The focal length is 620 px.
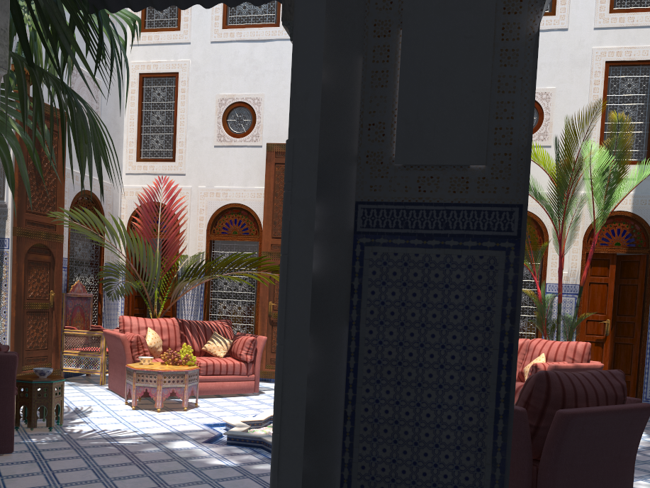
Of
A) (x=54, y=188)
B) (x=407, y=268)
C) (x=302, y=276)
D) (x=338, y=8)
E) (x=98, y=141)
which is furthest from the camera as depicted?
(x=54, y=188)

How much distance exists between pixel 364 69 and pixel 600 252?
4.91m

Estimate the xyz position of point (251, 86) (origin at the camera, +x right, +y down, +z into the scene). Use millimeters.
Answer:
(-780, -1662, 6977)

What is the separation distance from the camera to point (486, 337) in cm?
174

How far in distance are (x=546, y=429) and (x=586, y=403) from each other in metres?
0.20

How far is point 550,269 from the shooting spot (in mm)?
6106

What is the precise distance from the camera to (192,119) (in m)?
7.09

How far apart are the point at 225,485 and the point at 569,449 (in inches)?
61.3

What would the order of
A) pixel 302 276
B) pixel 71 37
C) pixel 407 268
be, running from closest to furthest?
1. pixel 302 276
2. pixel 407 268
3. pixel 71 37

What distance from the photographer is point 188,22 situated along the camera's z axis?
720 cm

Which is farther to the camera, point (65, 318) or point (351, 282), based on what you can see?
point (65, 318)

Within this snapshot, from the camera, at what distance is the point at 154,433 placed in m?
3.87

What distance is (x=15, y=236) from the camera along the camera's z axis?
540 cm

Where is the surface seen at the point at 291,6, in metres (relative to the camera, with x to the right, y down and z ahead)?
(-0.09, -0.63, 1.77)

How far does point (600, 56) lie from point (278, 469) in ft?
19.4

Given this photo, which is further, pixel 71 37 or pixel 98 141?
pixel 98 141

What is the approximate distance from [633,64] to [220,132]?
13.7 feet

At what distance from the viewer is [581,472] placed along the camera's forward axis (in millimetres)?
2301

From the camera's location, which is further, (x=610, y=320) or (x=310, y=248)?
(x=610, y=320)

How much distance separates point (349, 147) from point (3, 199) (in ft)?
14.7

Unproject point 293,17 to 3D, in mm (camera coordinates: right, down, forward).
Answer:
(-78, -560, 1660)

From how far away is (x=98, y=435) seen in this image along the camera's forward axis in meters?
3.72

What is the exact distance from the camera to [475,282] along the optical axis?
176 cm
